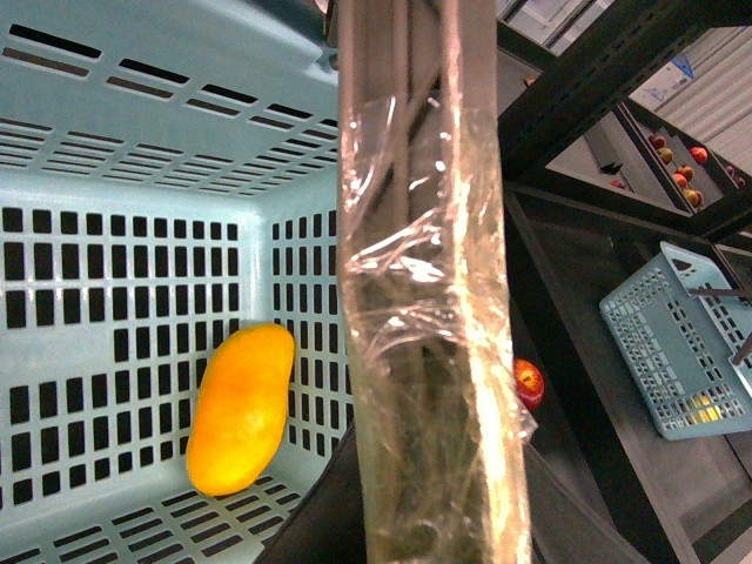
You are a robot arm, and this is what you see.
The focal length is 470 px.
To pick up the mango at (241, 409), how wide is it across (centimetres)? 6.1 centimetres.
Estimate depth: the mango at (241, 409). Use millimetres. 301 millimetres.
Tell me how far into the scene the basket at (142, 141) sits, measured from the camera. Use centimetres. 23.0 centimetres.
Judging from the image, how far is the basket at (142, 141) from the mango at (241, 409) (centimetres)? 16.9 centimetres.
